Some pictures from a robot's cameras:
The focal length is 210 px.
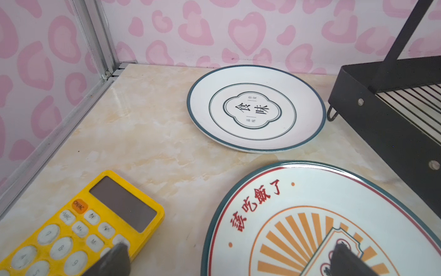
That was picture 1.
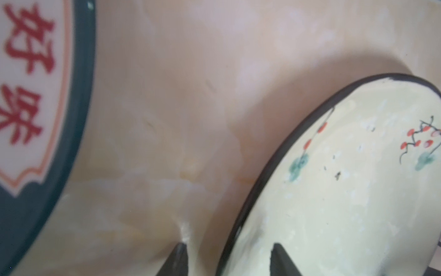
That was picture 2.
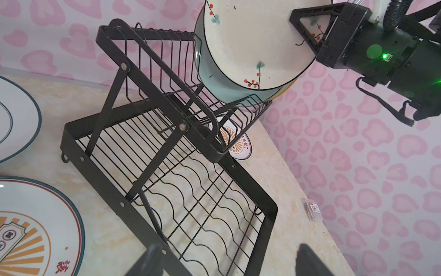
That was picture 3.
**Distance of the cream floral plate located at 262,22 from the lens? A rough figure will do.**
327 mm

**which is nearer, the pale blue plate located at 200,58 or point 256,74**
point 256,74

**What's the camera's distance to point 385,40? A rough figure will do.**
231 mm

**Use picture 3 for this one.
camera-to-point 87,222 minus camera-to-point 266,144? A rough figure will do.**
-507 mm

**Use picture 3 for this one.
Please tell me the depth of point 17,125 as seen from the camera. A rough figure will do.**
368 mm

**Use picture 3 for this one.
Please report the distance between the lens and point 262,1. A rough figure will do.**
319 mm

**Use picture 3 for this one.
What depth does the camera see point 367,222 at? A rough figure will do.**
707 mm

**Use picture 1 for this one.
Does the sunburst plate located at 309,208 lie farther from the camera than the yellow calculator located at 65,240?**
yes

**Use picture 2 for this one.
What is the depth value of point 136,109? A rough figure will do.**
80 mm

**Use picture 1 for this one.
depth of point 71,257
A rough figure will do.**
173 mm

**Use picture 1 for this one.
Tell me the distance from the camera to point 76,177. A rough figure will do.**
241 mm

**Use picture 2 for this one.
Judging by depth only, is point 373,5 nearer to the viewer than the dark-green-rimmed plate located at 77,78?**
no

